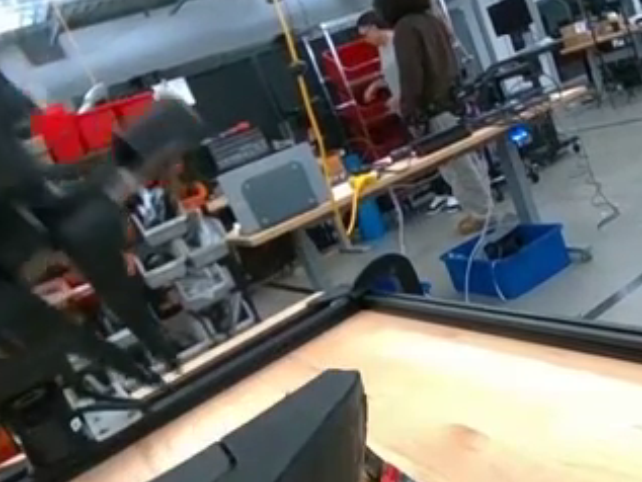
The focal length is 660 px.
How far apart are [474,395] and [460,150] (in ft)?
7.623

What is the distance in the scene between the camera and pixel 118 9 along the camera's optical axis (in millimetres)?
5041

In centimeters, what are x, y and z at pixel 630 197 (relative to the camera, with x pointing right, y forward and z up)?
(178.0, 353.6, 25.9)

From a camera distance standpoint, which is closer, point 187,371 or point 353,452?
point 353,452

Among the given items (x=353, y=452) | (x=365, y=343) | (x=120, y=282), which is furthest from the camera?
(x=365, y=343)

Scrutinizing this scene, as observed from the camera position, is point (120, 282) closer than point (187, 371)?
Yes

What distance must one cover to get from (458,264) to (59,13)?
3.436 m

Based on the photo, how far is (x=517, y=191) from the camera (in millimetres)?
3256

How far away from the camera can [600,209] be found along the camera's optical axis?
3.547 metres

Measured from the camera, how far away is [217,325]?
2.510m

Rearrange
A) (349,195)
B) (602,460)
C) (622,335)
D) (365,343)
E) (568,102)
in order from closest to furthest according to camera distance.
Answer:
(602,460) < (622,335) < (365,343) < (349,195) < (568,102)

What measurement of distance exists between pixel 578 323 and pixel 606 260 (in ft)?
8.496

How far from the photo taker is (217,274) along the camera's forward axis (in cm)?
246.5

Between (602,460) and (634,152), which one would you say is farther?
(634,152)

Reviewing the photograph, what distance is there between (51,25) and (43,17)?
0.066m

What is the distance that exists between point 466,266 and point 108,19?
3312mm

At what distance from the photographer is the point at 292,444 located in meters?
0.075

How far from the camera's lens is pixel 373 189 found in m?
2.542

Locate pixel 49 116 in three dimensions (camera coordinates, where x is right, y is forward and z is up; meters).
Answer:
(-0.851, 2.355, 0.397)

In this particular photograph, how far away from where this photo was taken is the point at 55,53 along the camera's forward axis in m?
5.012

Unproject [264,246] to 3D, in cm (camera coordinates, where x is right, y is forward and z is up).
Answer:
(-19.7, 256.6, -2.2)

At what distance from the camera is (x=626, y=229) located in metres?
3.098

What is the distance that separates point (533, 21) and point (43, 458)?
16.162 ft
